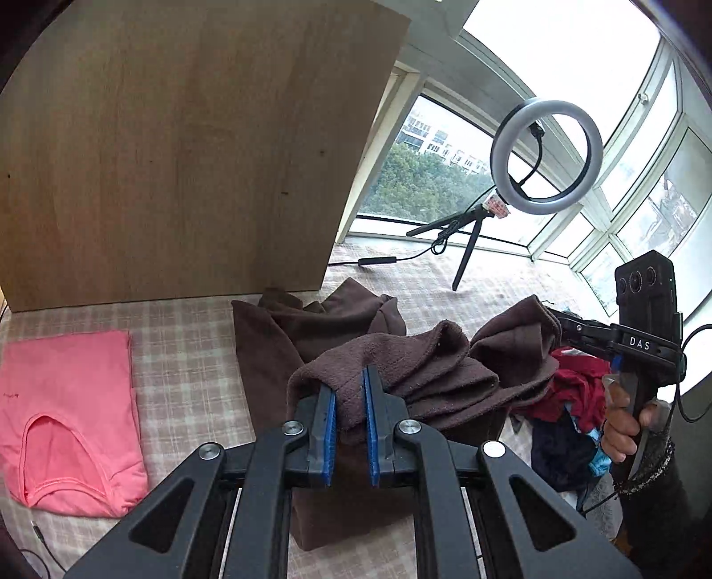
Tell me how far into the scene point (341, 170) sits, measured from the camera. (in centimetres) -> 25.6 cm
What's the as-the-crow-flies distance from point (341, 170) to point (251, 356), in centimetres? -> 23.8 cm
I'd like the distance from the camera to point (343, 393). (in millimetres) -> 102 mm
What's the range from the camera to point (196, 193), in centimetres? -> 20.0 cm
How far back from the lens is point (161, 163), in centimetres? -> 16.1 cm
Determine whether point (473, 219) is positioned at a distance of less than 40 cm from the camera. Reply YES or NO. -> NO
